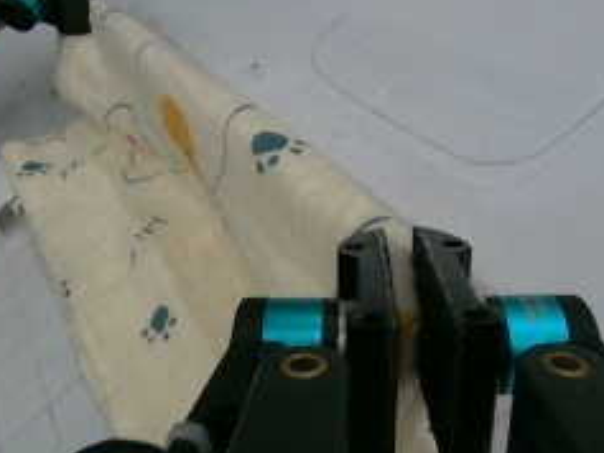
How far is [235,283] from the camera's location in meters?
0.204

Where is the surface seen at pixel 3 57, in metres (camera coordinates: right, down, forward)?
(-0.233, -0.133, 0.459)

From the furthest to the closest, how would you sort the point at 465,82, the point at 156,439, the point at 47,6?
the point at 47,6, the point at 465,82, the point at 156,439

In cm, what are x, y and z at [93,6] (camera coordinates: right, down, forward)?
(-10.4, -11.0, 29.0)

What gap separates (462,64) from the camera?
22.9 centimetres

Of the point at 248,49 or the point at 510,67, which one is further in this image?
the point at 248,49

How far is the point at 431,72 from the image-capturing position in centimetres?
23.4

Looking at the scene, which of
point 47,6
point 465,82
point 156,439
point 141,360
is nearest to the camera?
point 156,439

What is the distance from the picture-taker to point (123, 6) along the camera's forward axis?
0.418 meters

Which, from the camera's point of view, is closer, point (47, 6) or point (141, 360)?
point (141, 360)

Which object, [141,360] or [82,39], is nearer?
[141,360]

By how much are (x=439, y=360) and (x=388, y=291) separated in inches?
0.52

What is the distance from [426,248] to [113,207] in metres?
0.197

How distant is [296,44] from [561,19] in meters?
0.128

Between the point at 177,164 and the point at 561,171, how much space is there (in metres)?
0.162

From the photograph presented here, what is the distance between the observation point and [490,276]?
166 mm

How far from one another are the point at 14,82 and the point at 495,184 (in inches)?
14.53

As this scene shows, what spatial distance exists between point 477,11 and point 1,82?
0.351 m

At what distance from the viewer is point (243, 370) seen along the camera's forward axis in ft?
0.252

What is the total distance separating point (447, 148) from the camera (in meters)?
0.205

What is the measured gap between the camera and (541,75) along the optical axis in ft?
0.677

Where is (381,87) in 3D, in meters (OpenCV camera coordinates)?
(0.035, -0.060, 0.242)

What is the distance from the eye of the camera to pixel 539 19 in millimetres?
226
